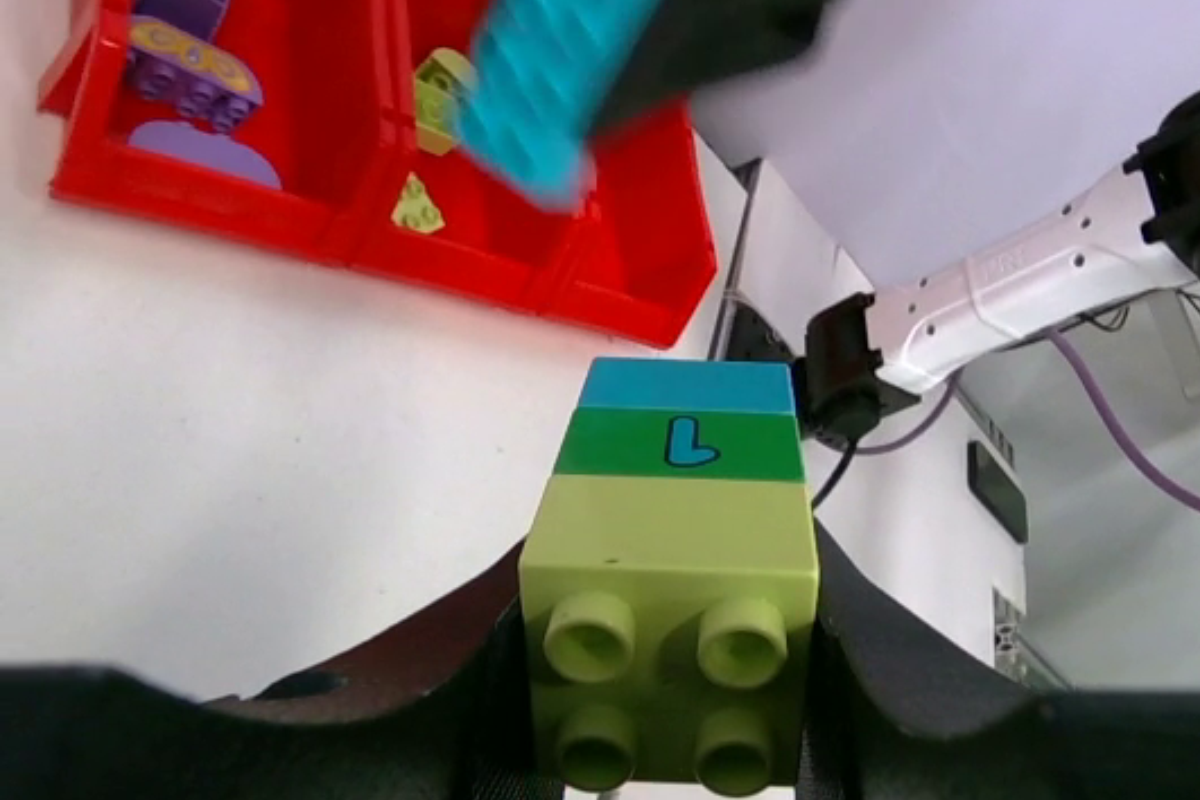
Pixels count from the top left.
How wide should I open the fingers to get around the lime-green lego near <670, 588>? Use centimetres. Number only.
3.1
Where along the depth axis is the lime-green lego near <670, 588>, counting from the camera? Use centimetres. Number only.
9.0
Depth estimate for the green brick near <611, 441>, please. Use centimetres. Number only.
11.3
